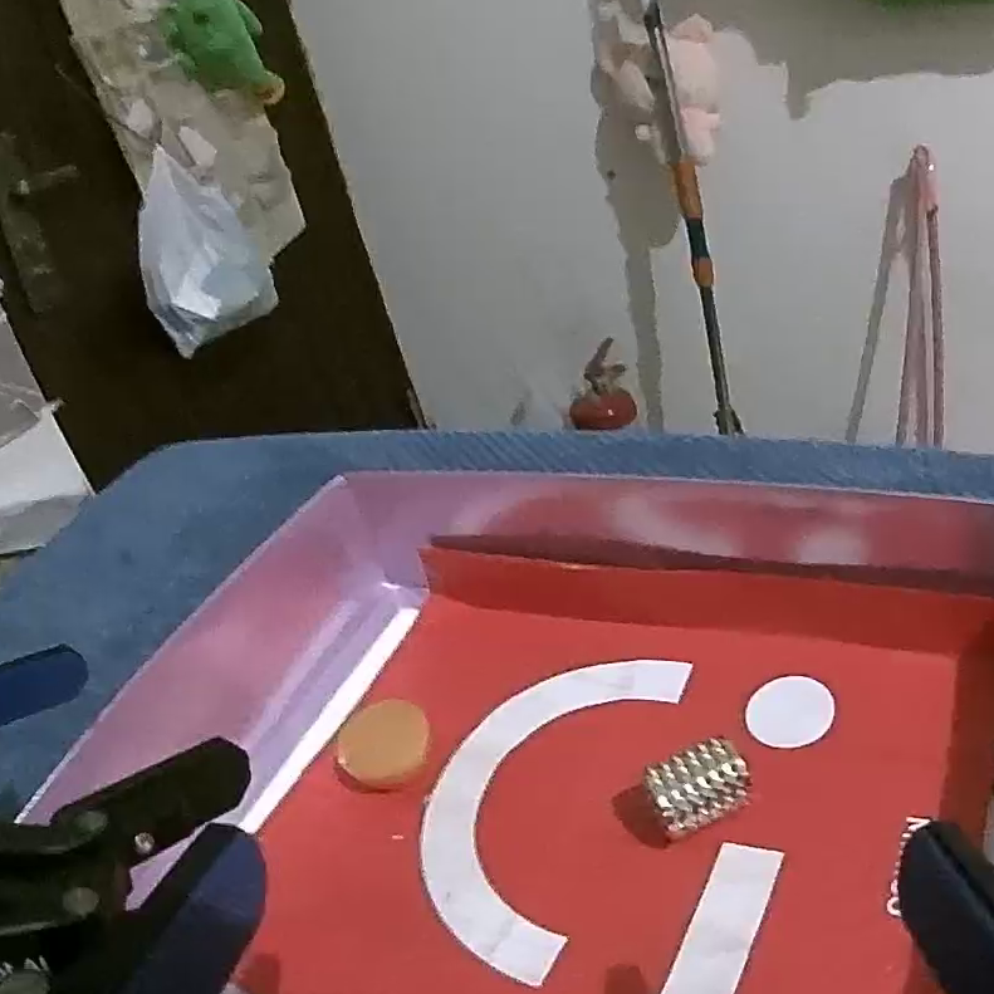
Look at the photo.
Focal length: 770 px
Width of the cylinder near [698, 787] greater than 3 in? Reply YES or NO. NO.
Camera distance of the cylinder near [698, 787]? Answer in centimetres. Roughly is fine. 23
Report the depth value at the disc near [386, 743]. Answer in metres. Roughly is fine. 0.29
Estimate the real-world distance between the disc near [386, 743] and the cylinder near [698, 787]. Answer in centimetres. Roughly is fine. 12
